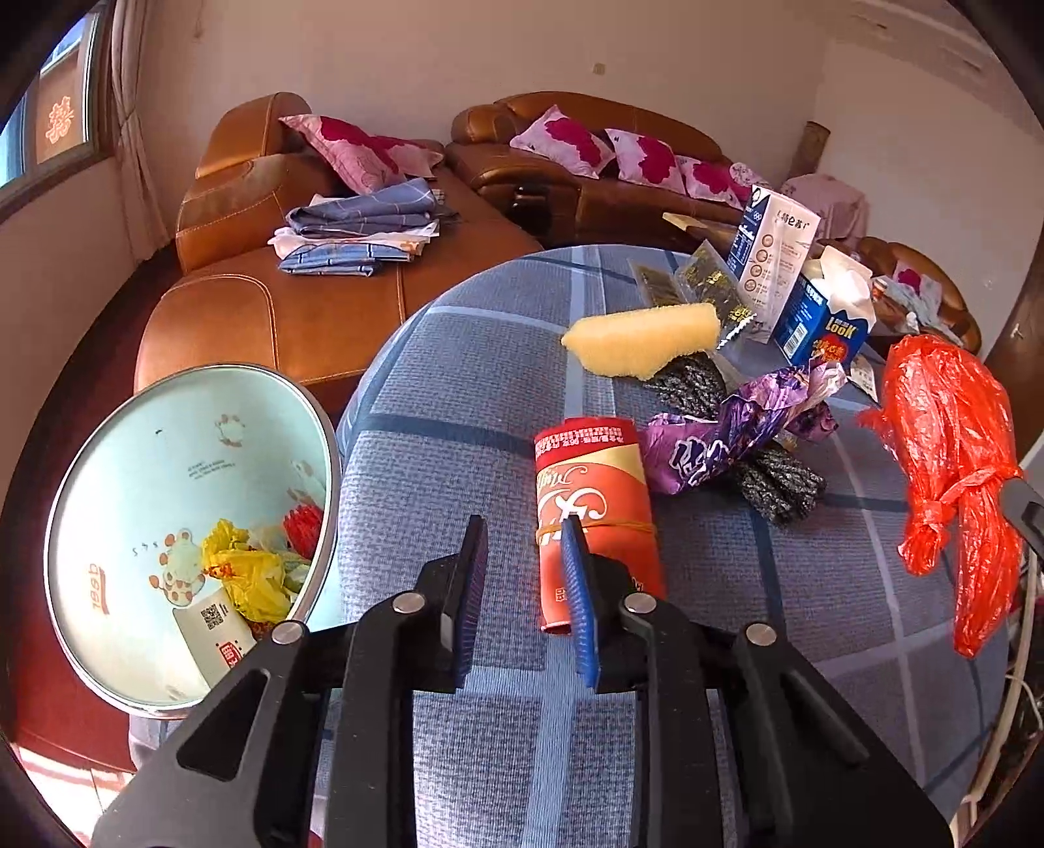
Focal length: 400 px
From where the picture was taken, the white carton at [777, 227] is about 237 mm away.
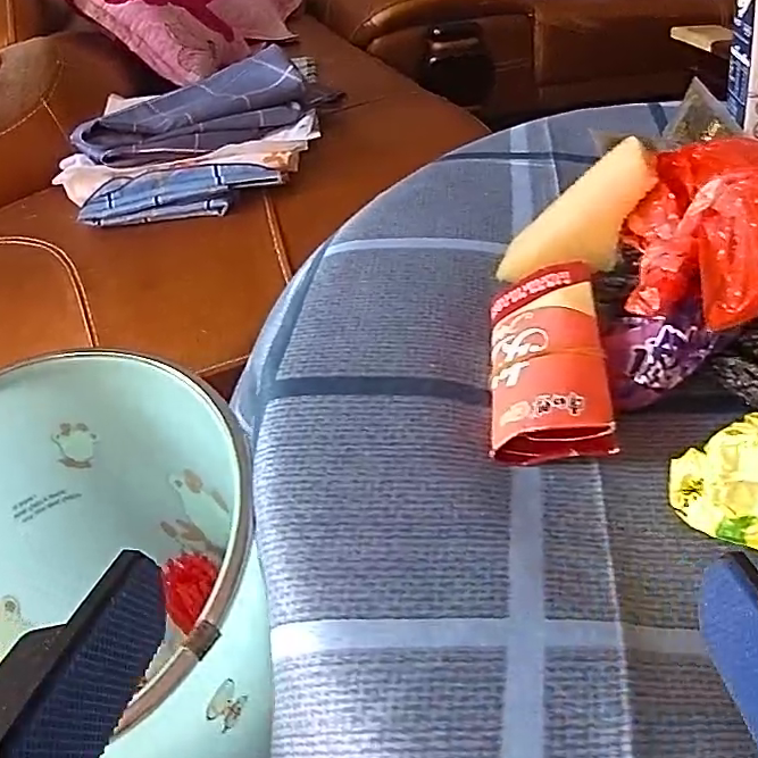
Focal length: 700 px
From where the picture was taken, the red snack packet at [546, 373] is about 247 mm away.
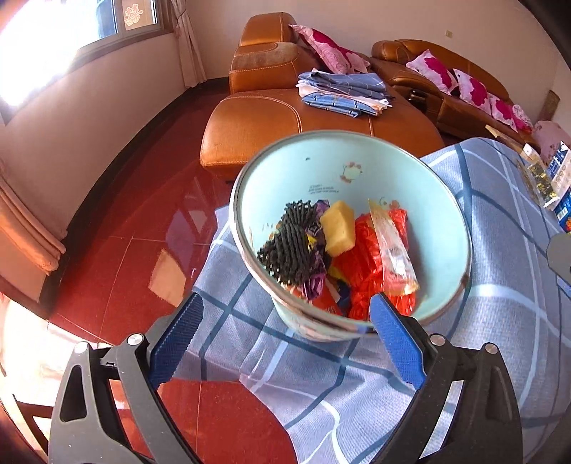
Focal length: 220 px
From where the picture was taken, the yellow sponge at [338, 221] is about 227 mm away.
